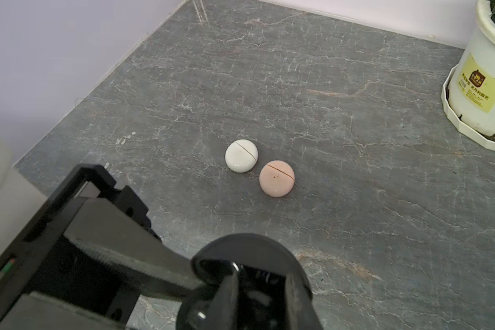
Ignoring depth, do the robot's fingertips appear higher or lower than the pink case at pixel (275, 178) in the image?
The robot's fingertips are lower in the image.
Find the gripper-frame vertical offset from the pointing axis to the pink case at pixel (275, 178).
In gripper coordinates, the vertical correction needed to align with the pink case at pixel (275, 178) is 131 mm down.
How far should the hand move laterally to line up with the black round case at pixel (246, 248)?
Estimate: 4 mm to the left.
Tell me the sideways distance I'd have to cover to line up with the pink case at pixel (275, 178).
About 25 mm to the right.
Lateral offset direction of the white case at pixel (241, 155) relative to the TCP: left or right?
Hmm, left.
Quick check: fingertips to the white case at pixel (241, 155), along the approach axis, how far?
288 mm in the pointing direction.
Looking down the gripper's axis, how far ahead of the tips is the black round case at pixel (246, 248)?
13 mm in the pointing direction.
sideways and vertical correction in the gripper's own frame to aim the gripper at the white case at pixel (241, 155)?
Move 24 mm to the left and 119 mm down.
